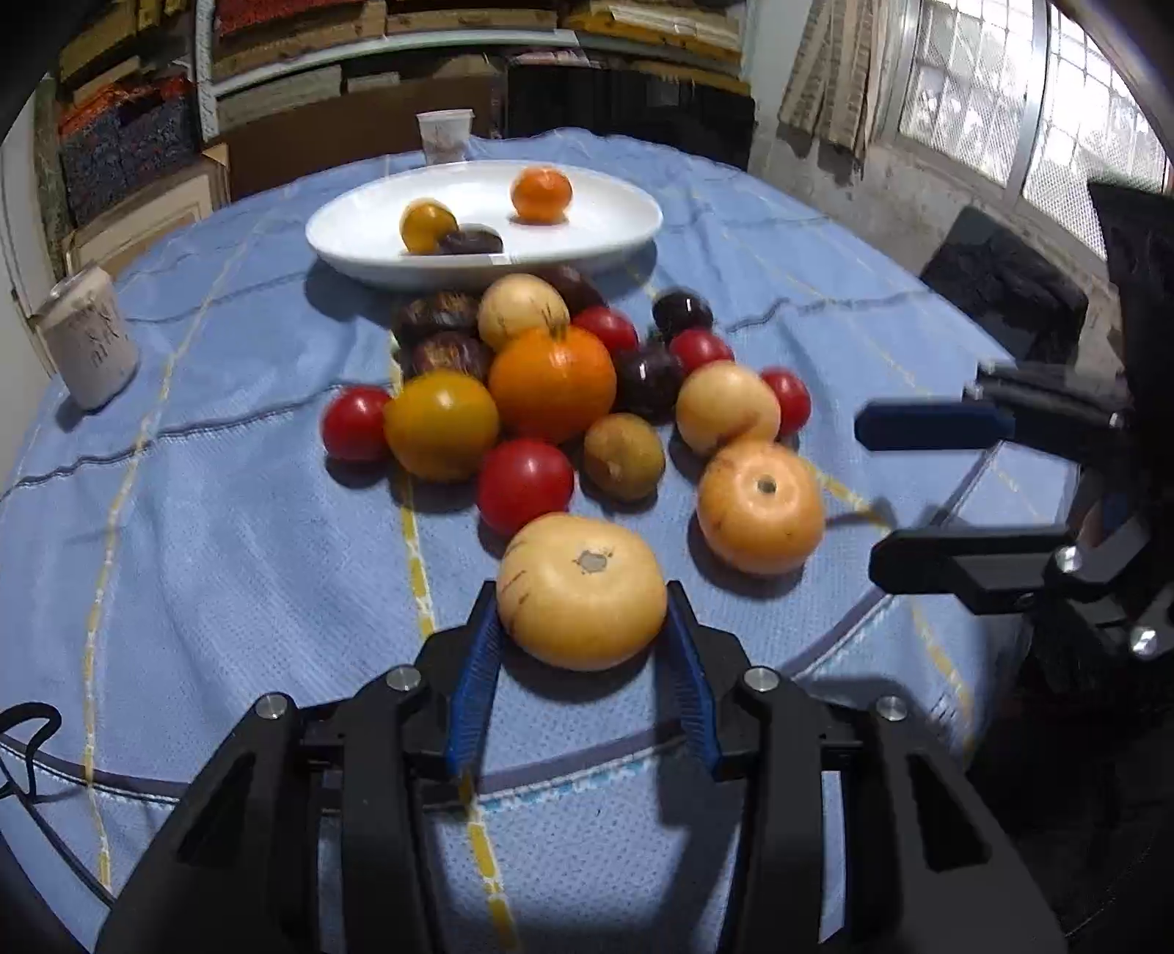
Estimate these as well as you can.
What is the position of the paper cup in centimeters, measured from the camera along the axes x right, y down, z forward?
(-16.8, -44.6, 41.5)
